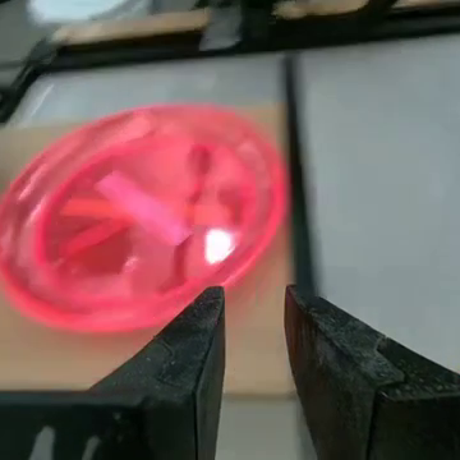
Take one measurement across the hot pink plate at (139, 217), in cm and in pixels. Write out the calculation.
Real span ≈ 16.1 cm
Edges: (7, 290), (267, 141)
Apparent span = √((267 - 7)² + (290 - 141)²) = 300 px
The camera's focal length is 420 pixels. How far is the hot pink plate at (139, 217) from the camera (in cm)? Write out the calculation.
Depth = focal length · real span / apparent span = 420 · 16.1 / 300 = 22.5 cm
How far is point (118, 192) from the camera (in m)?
0.249
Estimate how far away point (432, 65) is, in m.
0.532
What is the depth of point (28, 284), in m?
0.205
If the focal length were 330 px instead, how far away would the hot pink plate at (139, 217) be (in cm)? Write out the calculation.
Depth = focal length · real span / apparent span = 330 · 16.1 / 300 = 17.7 cm
